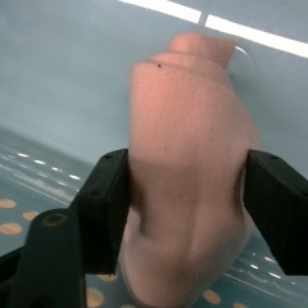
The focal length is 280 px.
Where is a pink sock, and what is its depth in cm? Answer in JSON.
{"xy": [184, 148], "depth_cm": 7.8}
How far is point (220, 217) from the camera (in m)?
0.081
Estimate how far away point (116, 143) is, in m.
0.146
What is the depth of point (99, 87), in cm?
14.5
